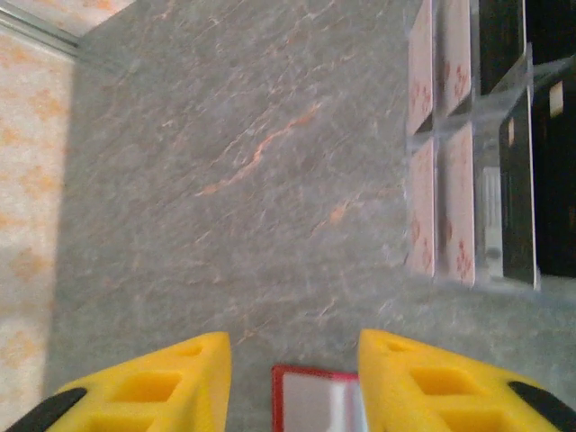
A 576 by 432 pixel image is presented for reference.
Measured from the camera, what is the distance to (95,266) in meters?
0.530

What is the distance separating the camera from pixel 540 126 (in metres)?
0.150

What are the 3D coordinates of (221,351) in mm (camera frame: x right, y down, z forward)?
(-17, 33, 84)

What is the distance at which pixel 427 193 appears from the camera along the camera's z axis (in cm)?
22.6

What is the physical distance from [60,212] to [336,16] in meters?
0.567

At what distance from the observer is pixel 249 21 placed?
0.391 m

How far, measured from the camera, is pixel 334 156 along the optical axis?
1.026ft

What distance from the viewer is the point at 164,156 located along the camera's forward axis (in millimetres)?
457

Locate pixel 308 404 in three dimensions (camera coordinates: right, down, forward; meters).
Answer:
(0.014, 0.166, 0.304)

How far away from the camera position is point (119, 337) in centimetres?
47.7

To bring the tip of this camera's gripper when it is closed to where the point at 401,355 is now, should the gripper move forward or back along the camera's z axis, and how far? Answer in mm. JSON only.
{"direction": "back", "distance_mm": 19}

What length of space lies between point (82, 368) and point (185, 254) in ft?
0.948

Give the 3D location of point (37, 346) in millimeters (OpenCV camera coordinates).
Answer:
(-442, 231, 606)

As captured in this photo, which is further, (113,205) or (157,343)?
(113,205)

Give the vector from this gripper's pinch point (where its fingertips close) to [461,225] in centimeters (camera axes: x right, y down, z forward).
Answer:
(9.3, -2.8, 9.9)

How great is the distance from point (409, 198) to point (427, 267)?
0.223 ft

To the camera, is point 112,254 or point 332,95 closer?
point 332,95

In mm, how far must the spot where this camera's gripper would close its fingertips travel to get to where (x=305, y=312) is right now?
227

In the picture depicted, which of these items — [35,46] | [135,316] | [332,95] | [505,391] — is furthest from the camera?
[35,46]

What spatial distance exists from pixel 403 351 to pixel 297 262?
249 millimetres

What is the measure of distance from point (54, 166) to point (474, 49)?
2.279ft

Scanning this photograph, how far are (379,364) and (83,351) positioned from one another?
59.2cm

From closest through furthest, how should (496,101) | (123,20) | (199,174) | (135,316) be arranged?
(496,101), (199,174), (135,316), (123,20)

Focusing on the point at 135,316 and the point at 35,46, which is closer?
the point at 135,316

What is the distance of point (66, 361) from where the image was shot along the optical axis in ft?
1.820

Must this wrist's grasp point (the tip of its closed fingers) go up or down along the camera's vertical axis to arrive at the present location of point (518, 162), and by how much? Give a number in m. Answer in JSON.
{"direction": "up", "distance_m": 0.058}

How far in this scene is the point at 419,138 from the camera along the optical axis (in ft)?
0.834
